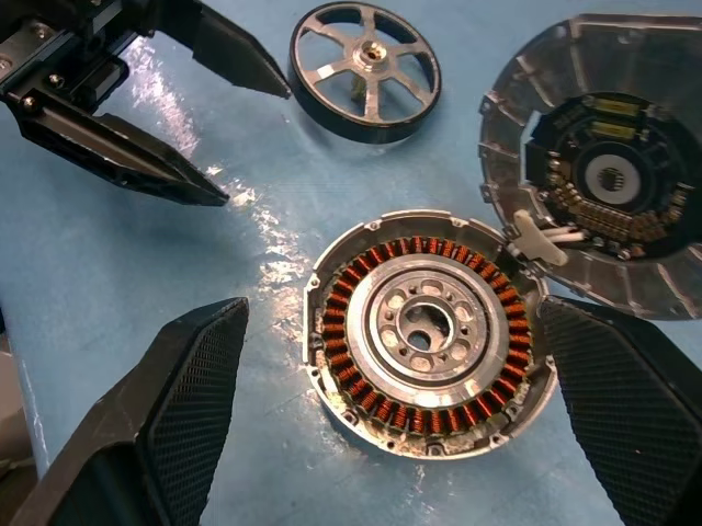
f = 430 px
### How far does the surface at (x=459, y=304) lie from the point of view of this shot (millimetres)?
The depth is 169 mm.

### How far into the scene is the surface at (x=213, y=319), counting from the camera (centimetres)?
About 8.5 cm from the camera.

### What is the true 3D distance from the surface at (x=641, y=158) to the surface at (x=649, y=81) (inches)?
0.9 in or so.

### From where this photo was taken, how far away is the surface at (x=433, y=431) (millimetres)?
Around 148 mm.

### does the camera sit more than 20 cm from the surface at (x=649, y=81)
Nope.

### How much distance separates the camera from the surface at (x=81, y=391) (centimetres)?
Close to 18.3 cm.

